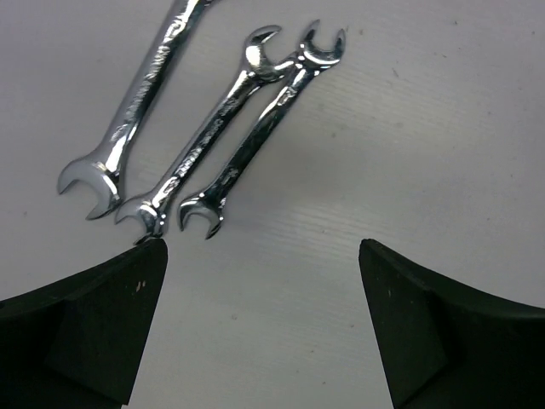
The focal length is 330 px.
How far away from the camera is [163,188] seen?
207mm

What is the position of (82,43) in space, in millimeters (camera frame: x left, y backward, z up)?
(107, -182, 91)

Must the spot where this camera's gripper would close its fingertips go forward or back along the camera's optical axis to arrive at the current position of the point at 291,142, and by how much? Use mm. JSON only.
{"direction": "forward", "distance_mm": 51}

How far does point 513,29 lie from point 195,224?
0.709 ft

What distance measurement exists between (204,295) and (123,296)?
12.9cm

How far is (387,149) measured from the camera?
0.202 m

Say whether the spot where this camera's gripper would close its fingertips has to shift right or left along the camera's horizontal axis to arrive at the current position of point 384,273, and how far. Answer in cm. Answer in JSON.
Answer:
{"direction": "right", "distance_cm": 4.4}

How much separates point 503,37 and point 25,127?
0.281m

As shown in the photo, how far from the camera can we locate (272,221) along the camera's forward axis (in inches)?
8.50

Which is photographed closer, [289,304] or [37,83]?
[37,83]

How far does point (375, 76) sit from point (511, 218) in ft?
0.430

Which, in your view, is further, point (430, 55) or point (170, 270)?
point (170, 270)

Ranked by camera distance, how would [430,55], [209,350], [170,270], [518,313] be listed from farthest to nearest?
[209,350]
[170,270]
[430,55]
[518,313]

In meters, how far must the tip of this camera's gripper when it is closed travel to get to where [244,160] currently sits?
0.071

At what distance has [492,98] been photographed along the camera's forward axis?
194 mm

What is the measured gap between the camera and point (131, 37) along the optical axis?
0.594 feet

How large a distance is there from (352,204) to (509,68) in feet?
0.386

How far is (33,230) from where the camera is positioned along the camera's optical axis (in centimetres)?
21.6

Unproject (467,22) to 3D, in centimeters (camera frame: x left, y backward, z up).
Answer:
(-10.7, -18.1, 10.3)

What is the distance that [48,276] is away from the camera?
226 mm

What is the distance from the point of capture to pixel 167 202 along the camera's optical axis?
0.210m

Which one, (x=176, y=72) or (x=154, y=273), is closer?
(x=154, y=273)

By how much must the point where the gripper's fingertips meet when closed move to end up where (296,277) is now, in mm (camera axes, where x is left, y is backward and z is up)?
(-21, -79, -30)

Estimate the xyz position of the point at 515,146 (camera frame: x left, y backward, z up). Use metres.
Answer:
(-0.148, -0.203, 0.038)

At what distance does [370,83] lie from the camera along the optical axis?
0.191 metres

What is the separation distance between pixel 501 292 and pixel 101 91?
0.294 metres

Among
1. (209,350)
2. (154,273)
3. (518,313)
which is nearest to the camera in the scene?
(518,313)
